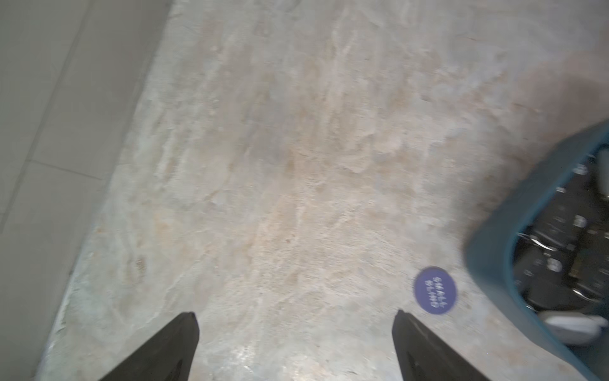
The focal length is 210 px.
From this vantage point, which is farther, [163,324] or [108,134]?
[108,134]

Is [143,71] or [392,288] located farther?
[143,71]

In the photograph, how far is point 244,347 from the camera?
243mm

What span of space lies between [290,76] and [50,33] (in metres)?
0.267

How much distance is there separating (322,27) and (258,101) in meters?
0.129

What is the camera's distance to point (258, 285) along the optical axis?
0.251m

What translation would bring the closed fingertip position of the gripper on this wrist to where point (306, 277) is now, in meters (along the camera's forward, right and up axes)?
(0.154, 0.011, -0.036)

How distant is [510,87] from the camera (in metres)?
0.269

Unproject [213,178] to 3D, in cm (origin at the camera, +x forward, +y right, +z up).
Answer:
(26.7, -10.4, 2.4)

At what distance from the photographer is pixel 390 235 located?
0.252 meters

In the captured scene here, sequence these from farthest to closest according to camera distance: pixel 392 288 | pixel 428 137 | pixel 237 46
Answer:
pixel 237 46 > pixel 428 137 > pixel 392 288

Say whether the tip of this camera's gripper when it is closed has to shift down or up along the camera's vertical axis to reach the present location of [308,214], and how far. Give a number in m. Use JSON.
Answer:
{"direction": "up", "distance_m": 0.033}

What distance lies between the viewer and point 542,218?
22.4 centimetres

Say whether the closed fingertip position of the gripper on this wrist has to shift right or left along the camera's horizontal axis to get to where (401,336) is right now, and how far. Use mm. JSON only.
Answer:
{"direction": "right", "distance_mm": 42}

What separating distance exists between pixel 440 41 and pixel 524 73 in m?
0.110

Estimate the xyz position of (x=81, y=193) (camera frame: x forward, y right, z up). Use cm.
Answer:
(26.7, -26.9, 0.8)

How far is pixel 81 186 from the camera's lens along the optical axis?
26.6 centimetres

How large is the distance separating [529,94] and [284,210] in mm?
338

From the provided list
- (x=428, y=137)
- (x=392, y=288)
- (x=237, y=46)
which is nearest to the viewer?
(x=392, y=288)

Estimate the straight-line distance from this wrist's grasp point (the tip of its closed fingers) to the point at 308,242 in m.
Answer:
0.160

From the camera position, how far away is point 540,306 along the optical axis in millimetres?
221

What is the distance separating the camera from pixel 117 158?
0.902 feet

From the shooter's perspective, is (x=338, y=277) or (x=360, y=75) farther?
(x=360, y=75)

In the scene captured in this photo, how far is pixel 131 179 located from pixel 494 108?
46.6 cm

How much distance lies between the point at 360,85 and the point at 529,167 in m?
0.224

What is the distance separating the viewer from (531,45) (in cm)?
27.5

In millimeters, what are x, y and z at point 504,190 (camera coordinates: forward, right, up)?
(254, 249, 10)
